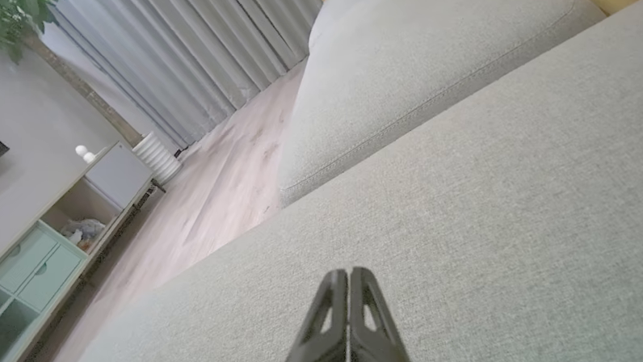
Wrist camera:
**Compute the depth of the point at (x=639, y=10) in camera coordinates. No need to be exact.**
1 foot

**Camera-wise, the point at (x=552, y=224) or the point at (x=39, y=44), which is closer?**
The point at (x=552, y=224)

**camera to the point at (x=191, y=230) distance pls
No need to be exact.**
7 feet

**What's the difference between how far the point at (x=188, y=86) is and how far the point at (x=301, y=303) is from the camera? No need to be exact.**
12 feet

**Is the point at (x=60, y=51) in excess of 9 feet from the lens?**
Yep

**Work out how far the point at (x=60, y=51) is from the point at (x=301, y=303). No need to be exact.**
13 feet

**In three-dimensional space, how far apart are the point at (x=191, y=230) and the point at (x=639, y=10)? No need to be exact.**
6 feet

